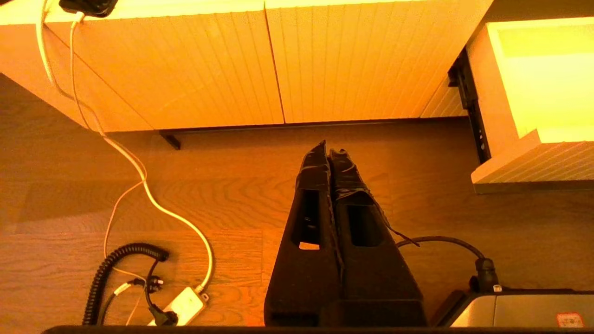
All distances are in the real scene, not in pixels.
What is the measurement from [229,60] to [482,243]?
68.9 cm

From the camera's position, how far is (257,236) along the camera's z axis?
747mm

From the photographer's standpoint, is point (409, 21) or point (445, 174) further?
point (445, 174)

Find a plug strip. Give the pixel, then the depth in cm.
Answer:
[183,304], 67.0 cm

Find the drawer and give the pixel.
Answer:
(533, 163)

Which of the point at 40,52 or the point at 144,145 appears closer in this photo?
the point at 40,52

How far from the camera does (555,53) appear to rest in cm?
50.0

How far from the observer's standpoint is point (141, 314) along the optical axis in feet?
2.282

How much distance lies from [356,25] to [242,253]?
0.553 meters

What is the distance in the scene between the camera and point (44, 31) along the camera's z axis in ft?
1.383

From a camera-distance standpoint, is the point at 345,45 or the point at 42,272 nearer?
the point at 345,45

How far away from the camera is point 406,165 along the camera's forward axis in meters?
0.783

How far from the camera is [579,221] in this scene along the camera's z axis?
714mm

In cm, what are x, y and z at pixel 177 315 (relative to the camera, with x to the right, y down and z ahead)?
(-26.0, 31.4, 66.2)

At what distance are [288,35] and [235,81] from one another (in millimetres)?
144

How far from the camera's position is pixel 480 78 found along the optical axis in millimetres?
477

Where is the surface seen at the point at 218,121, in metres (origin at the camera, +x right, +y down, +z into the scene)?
(-0.174, -0.113, 0.676)

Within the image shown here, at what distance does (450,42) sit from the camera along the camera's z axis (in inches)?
18.61

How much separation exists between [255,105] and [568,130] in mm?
495
